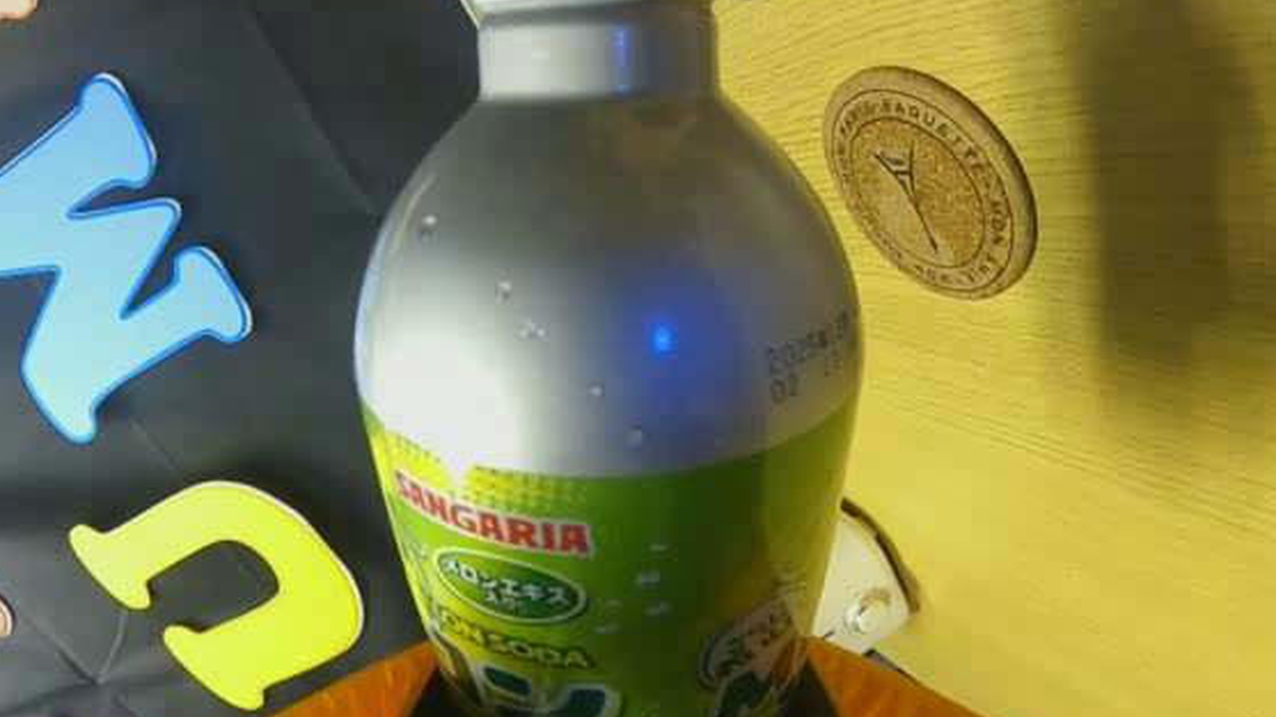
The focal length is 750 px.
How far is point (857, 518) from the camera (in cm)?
46.7
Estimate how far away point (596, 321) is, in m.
0.071
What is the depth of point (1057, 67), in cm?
16.1
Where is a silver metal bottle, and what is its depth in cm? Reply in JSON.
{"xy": [605, 301], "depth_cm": 7.1}
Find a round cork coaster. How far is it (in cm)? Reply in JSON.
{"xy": [928, 177], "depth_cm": 23.5}
